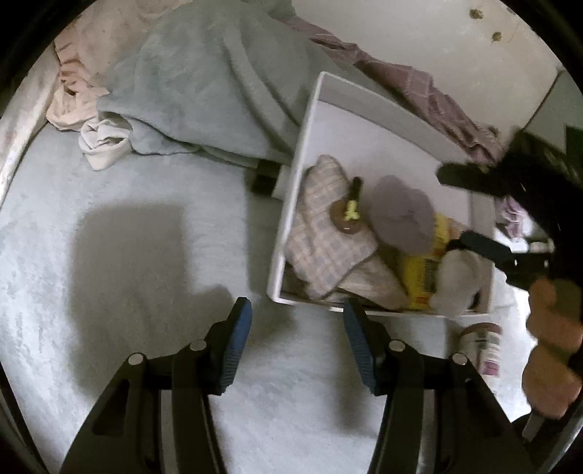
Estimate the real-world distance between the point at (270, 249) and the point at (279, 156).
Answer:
My estimate is 0.086 metres.
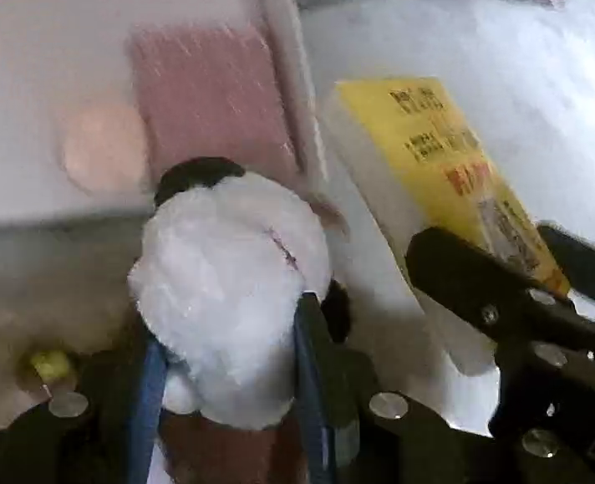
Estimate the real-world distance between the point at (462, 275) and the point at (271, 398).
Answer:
My estimate is 0.059 metres.
